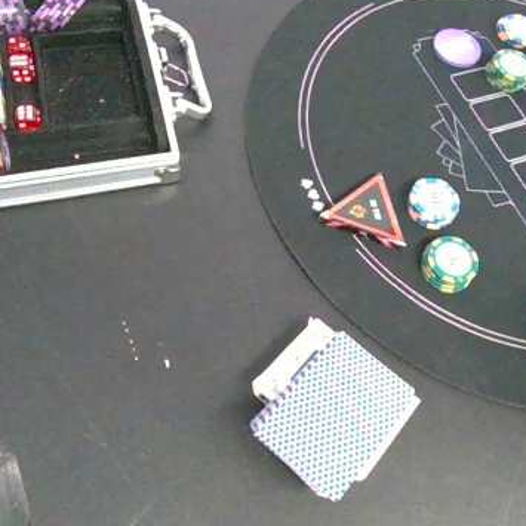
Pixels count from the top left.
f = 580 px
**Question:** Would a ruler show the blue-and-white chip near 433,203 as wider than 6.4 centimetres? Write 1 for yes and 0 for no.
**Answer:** 0

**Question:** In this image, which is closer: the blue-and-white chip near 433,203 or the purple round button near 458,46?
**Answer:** the blue-and-white chip

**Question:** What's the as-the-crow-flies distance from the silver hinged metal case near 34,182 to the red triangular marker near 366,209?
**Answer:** about 24.2 centimetres

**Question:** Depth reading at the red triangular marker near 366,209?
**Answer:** about 45.0 centimetres

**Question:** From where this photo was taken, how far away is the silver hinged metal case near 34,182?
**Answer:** about 40.4 centimetres

